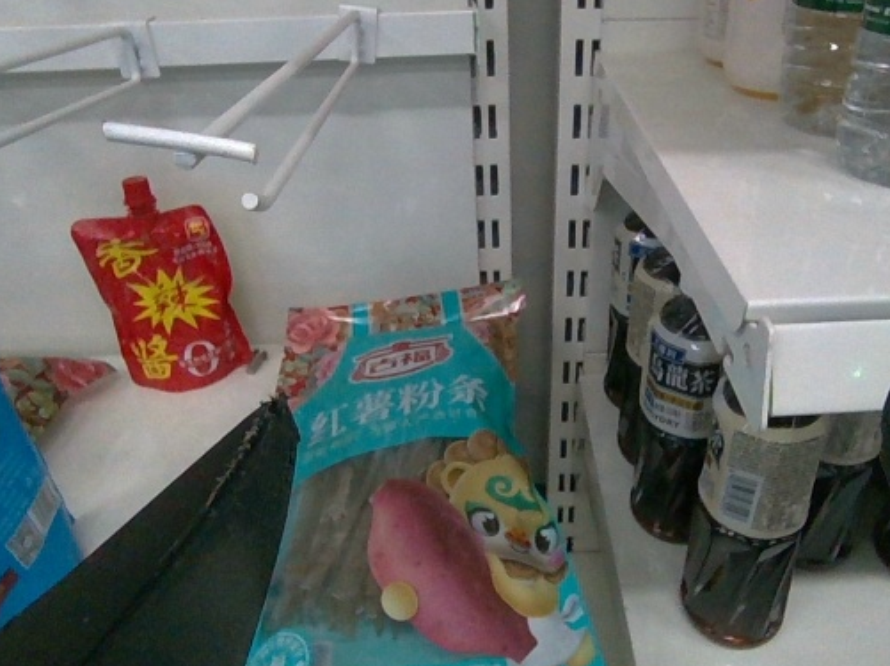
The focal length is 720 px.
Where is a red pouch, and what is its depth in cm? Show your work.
Location: (169, 295)
Edge pixels: (107, 307), (226, 256)
Size in pixels = sqrt((226 - 107)^2 + (307 - 256)^2) = 129 px
Actual size ≈ 9.4 cm
Depth = focal length * actual size / size in pixels = 720 * 9.4 / 129 = 52.5 cm
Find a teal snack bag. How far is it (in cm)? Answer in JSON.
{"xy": [425, 521], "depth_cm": 39.2}
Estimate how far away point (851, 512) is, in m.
0.451
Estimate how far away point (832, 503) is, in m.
0.443
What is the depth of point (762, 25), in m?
0.404
